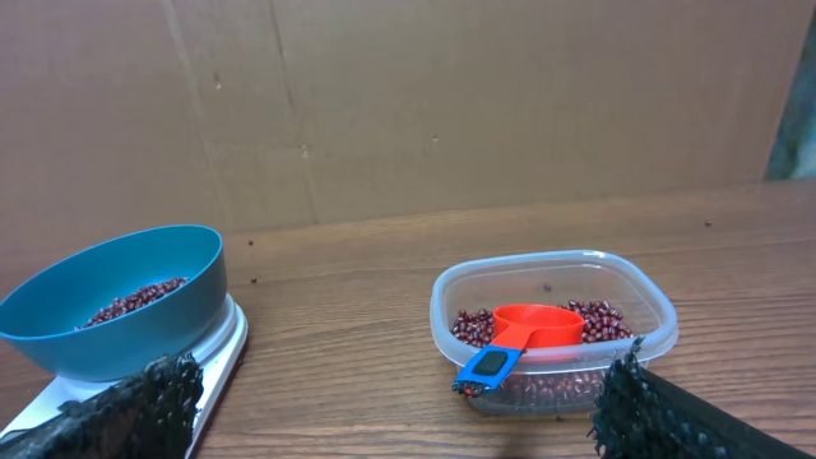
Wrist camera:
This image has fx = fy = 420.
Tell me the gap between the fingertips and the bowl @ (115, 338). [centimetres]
Roughly 27.7 centimetres.
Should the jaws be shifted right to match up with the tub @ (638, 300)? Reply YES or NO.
YES.
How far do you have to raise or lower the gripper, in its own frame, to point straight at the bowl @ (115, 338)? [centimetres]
11.6 centimetres down.
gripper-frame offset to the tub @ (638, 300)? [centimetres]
16.9 centimetres right, 10.2 centimetres down, 18.1 centimetres forward.
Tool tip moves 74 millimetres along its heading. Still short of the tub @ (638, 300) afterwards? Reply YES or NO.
YES.
